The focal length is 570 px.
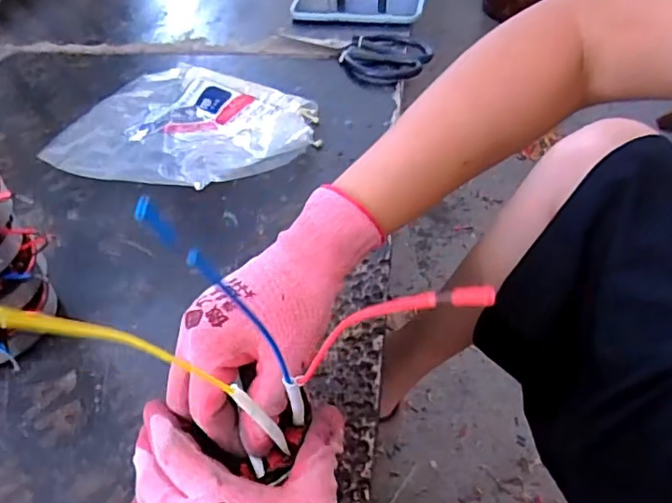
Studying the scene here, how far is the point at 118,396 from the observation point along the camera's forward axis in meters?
0.383

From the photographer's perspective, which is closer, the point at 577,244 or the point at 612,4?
the point at 612,4

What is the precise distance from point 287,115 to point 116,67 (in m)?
0.256

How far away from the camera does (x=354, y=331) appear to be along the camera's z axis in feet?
1.349

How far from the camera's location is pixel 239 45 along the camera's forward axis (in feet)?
2.333

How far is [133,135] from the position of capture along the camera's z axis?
55.6 centimetres

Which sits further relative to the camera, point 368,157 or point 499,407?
point 499,407

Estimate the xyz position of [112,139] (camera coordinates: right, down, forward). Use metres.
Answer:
(-0.224, -0.112, 0.569)

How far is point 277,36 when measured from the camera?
0.721 m

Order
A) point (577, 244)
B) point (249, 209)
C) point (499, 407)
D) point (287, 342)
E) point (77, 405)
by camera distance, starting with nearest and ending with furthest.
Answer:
point (287, 342) → point (77, 405) → point (249, 209) → point (577, 244) → point (499, 407)

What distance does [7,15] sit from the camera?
80.7 cm

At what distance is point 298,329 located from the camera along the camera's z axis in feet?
0.988

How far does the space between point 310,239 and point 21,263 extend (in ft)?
0.716

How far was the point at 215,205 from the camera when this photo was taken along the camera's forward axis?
511 millimetres

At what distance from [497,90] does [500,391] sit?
75.2cm

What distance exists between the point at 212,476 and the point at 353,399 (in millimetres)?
119

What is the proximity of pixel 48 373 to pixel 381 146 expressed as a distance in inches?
11.05

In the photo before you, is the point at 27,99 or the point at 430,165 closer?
the point at 430,165

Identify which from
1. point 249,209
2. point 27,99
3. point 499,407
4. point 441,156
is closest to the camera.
point 441,156

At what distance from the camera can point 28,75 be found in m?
0.689

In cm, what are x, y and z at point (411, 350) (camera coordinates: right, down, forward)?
(9.6, 12.8, 74.1)

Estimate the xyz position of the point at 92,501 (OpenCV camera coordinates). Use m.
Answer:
(-0.143, 0.147, 0.327)

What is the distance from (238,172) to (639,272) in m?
0.352
